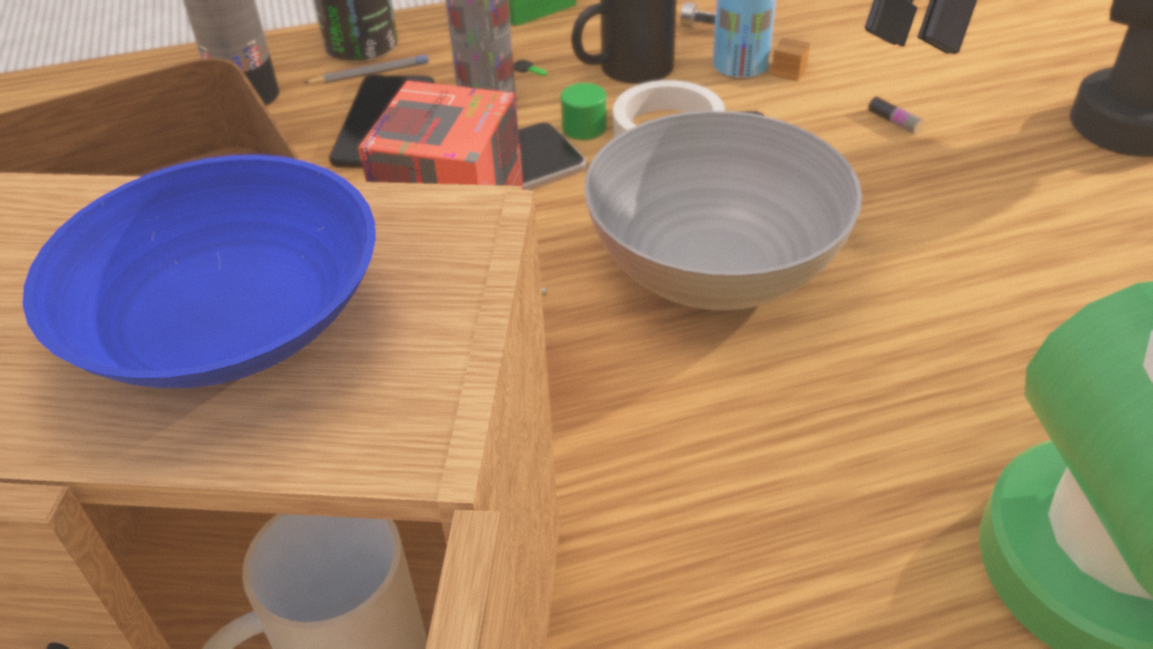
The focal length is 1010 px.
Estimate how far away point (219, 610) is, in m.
0.55
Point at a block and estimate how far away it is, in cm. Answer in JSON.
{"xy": [790, 59], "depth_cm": 92.8}
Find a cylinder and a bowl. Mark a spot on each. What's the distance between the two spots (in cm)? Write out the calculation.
Cylinder: pixel (584, 111), depth ≈ 85.8 cm
Bowl: pixel (721, 206), depth ≈ 78.7 cm
Gap across the image ≈ 14.0 cm
Depth gap = 85.8 - 78.7 = 7.1 cm
Straight-line distance = sqrt(gap across the image^2 + depth gap^2) = sqrt(14.0^2 + 7.1^2) = 15.7 cm
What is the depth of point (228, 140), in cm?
87.9
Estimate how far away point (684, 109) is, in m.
0.91
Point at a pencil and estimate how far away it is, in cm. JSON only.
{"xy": [370, 69], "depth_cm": 96.7}
